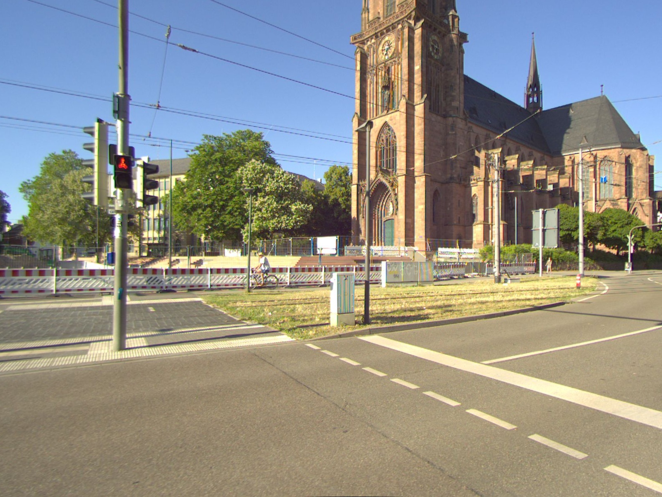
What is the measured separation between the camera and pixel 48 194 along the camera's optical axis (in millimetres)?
66174

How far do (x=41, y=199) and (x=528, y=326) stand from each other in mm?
79436

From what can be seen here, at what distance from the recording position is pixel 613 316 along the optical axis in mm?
10473

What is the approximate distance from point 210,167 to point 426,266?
4001 cm

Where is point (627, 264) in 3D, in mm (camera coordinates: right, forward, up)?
(34607, 45350, -1763)

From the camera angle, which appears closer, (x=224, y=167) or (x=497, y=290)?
(x=497, y=290)

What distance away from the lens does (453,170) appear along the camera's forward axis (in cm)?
5632

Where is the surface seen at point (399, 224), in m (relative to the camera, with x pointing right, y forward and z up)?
(8.82, 51.50, 2.98)

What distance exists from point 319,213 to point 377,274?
46.6 m

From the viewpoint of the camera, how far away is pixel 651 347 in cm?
672

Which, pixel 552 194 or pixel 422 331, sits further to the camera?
pixel 552 194

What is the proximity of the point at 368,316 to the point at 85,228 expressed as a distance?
6604cm

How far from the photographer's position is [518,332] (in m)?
8.30

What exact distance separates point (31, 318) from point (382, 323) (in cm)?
976

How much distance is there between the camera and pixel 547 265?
39950 mm

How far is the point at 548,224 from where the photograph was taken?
109ft

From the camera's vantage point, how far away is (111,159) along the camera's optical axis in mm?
6919

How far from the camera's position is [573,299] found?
15.2 m

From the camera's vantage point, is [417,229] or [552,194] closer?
[417,229]

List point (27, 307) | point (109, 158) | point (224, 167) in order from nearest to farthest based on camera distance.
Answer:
1. point (109, 158)
2. point (27, 307)
3. point (224, 167)

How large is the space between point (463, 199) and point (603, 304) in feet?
151

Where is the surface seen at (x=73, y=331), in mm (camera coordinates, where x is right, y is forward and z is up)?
(-5694, 9399, -1778)

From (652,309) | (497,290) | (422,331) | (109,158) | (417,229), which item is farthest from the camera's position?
(417,229)
